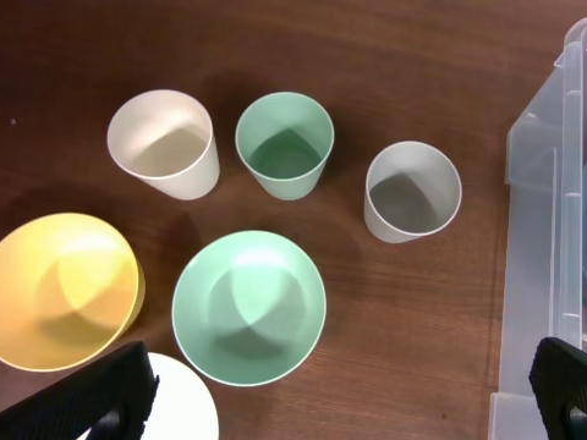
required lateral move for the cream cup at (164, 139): left
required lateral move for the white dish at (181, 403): left
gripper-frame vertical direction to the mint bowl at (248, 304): down
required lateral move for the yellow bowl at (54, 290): left
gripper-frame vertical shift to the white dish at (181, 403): 202 mm down
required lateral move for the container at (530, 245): right
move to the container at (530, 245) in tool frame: 157 mm to the right; 96 mm down; 226 mm forward
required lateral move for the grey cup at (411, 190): right
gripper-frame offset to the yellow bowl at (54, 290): 256 mm to the left; 133 mm down; 210 mm forward
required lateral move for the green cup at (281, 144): left
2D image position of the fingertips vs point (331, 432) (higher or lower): higher
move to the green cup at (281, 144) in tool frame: 64 mm to the left; 31 mm down; 308 mm forward
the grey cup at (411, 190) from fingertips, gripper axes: 62 mm to the right; 70 mm down; 288 mm forward
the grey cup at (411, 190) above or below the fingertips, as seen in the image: above
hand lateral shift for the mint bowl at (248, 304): 88 mm to the left
